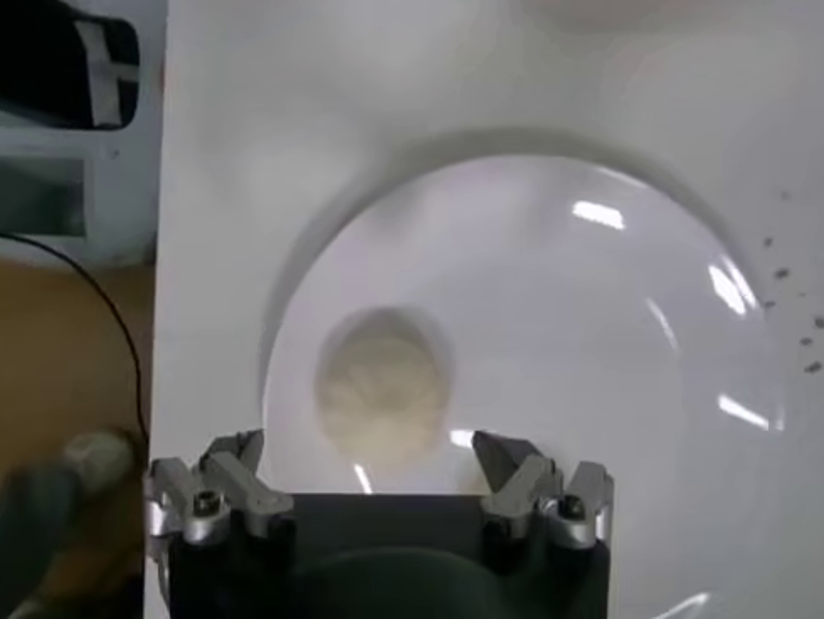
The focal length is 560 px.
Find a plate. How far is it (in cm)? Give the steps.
Pixel: (570, 291)
Edge pixels: (306, 276), (772, 452)
Size in the image = √((772 - 306)² + (452 - 276)²) = 498 px
Real size ≈ 31.0 cm
Distance = focal length × real size / size in the image = 560 × 31.0 / 498 = 34.9 cm
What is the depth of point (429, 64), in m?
0.35
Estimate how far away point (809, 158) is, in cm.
34.9
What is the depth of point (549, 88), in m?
0.35
